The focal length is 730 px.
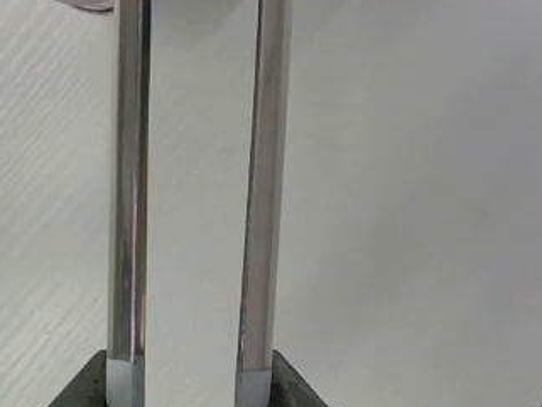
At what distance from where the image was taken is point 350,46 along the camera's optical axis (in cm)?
25.3

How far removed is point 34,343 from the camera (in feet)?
0.857

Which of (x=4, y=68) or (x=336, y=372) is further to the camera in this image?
(x=336, y=372)

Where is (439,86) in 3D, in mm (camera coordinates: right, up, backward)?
(56, 39, -259)

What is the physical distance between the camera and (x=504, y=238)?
0.894ft

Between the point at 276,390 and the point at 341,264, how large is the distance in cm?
15.6

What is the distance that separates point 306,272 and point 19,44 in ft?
0.414

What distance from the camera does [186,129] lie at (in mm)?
252

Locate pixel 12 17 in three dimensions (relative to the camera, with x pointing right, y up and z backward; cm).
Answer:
(-8.5, 6.1, -23.9)

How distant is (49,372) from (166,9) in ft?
0.449

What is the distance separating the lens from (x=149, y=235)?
25.7 cm

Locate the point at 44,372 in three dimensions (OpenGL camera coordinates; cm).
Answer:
(-8.5, -6.4, -26.4)

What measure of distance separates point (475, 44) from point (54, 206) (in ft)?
0.502

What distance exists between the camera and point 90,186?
0.827 feet

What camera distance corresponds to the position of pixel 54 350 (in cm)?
26.2

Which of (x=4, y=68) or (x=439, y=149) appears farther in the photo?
(x=439, y=149)

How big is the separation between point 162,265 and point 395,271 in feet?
0.277

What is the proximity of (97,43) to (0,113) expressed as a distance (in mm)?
41

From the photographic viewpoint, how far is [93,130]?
249mm

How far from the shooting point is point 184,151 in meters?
0.253

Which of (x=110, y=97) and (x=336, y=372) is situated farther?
(x=336, y=372)
